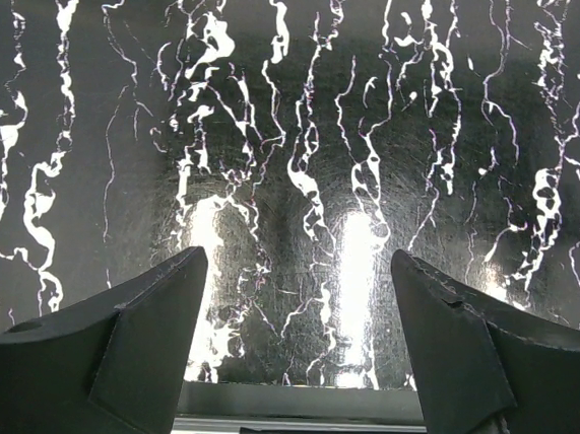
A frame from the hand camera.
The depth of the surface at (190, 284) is 0.131 m.
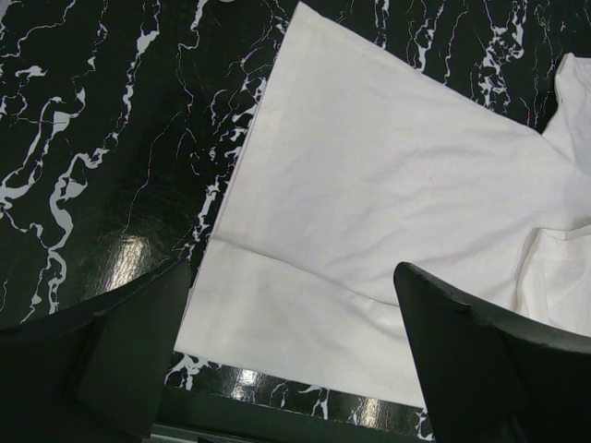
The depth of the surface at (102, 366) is 0.083 m.
